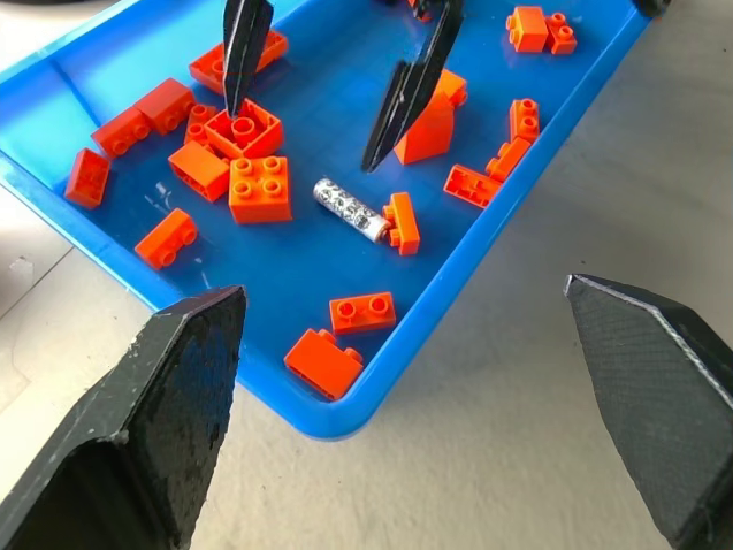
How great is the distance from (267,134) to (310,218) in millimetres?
53

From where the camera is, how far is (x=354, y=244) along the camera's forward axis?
23.4cm

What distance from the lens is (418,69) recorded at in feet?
0.61

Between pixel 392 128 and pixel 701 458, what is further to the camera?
pixel 392 128

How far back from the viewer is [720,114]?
0.29m

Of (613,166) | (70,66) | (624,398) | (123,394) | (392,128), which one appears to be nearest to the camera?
(123,394)

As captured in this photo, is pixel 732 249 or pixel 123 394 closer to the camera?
pixel 123 394

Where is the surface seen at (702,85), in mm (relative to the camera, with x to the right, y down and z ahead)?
(225, -127, 299)

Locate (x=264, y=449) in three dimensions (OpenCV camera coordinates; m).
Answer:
(-0.044, 0.075, 0.192)

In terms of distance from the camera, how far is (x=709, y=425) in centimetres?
6.0

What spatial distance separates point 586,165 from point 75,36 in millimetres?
285

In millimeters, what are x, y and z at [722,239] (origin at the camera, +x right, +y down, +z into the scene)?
(196, -19, 245)

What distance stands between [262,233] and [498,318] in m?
0.13

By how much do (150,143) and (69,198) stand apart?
55mm

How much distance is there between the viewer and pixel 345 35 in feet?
1.01

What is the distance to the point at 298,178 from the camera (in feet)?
0.83

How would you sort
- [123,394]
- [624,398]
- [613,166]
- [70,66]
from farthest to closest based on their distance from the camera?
[613,166], [70,66], [624,398], [123,394]

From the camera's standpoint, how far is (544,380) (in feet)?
0.68

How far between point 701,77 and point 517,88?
13.2cm

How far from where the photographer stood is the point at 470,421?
0.20m

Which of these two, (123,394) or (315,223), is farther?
(315,223)

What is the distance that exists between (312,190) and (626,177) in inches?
7.19

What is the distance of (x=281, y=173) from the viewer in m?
0.23
